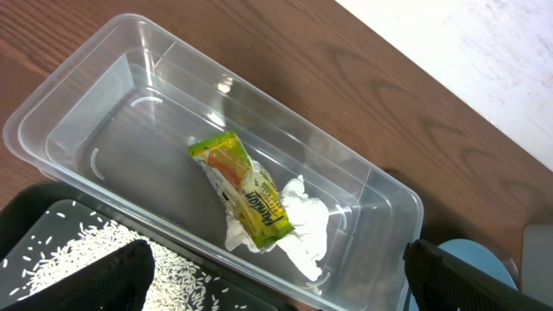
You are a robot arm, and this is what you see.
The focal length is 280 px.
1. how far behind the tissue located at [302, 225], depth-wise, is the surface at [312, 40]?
~12.3 centimetres
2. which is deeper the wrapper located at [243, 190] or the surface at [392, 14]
The surface at [392, 14]
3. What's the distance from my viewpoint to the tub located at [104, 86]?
~24.3 centimetres
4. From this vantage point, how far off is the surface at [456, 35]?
~42.8 centimetres
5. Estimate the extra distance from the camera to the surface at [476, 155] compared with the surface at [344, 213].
~13.8 centimetres
